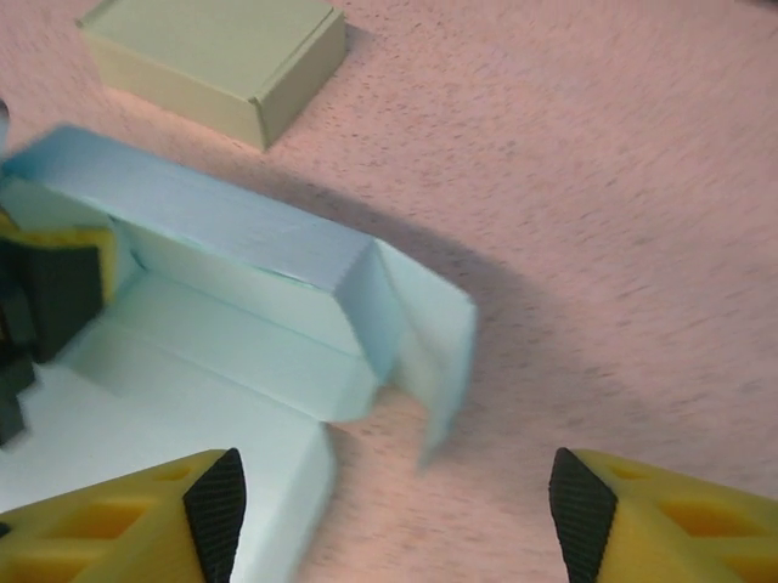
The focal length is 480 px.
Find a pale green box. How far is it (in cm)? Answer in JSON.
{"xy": [236, 66], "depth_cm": 30.6}
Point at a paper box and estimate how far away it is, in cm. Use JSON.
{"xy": [260, 318], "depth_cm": 27.2}
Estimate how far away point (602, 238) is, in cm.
30.1
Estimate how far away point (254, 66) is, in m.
0.31
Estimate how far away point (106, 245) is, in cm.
22.4
